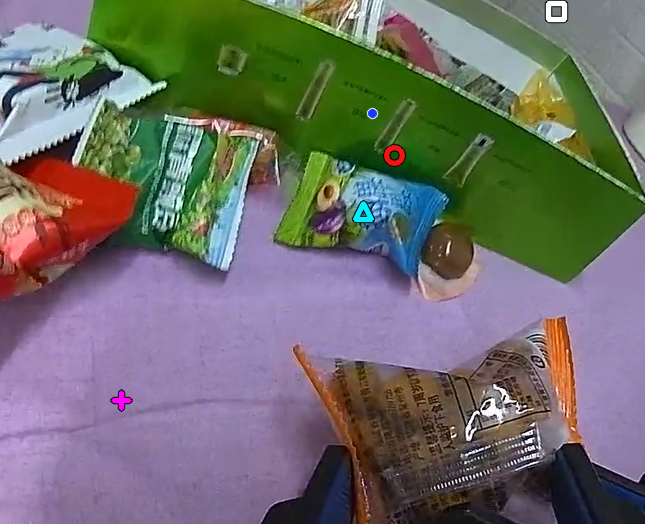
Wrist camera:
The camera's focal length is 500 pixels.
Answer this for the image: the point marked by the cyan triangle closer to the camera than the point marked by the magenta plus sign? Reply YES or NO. NO.
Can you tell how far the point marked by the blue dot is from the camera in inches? 8.0 inches.
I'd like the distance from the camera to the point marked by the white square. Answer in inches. 30.1 inches.
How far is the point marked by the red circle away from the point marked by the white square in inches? 30.7 inches.
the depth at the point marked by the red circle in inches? 8.5 inches.
